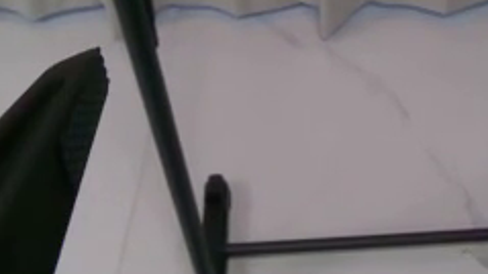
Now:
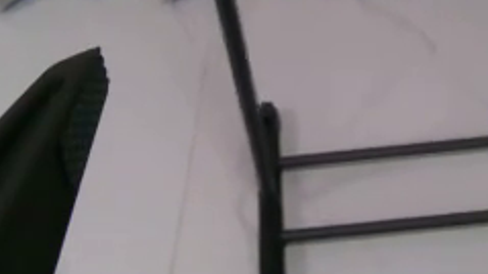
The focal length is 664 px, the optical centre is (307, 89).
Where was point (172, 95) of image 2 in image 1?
[113, 155]
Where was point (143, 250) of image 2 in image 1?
out of view
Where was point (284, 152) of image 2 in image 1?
[232, 237]
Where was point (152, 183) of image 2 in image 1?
[80, 264]
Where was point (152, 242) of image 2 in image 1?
out of view
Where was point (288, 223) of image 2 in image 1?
out of view
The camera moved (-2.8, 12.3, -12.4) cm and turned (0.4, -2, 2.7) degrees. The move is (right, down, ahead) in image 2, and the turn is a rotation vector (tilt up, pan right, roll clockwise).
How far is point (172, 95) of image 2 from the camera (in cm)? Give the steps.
In image 1: (113, 155)
Lens distortion: small
With the camera's turn undone = (113, 155) rotated by (-0.4, 2, -2.7) degrees = (141, 167)
Shift in y = 167 − 95 = 72 px
Pixels from centre = 167 − 89 = 78 px
Depth = (focal length × move down − pixels from centre × move ahead) ÷ shift = (664 × 12.3 − 78 × (-12.4)) ÷ 72 = (8167.2 − (-967.2)) ÷ 72 = 9134.4 ÷ 72 = 126.9 cm
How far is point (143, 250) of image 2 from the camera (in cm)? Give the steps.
In image 1: out of view, so can't triangulate
Depth ≈ 100.8 cm
